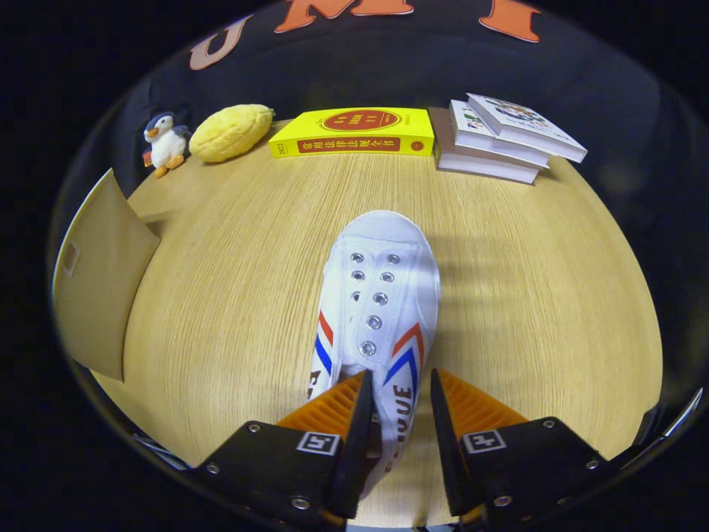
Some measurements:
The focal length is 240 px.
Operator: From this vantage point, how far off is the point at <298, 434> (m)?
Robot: 0.070 m
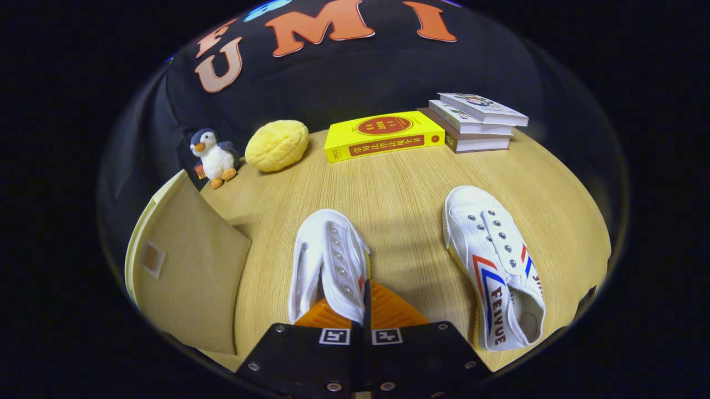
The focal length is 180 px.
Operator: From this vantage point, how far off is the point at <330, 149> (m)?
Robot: 0.380 m
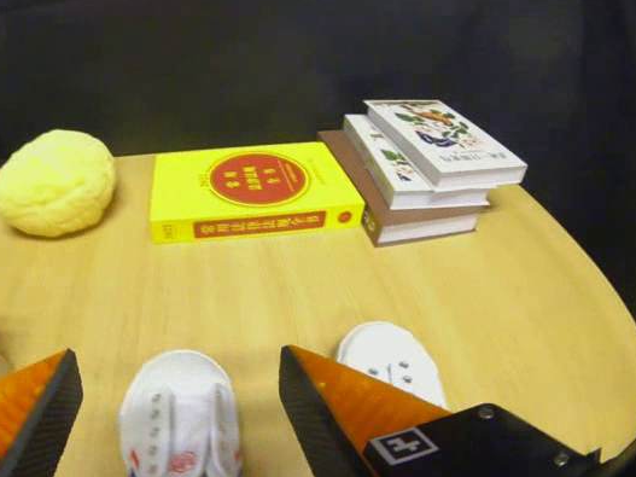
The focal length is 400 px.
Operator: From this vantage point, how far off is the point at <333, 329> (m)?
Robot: 0.403 m
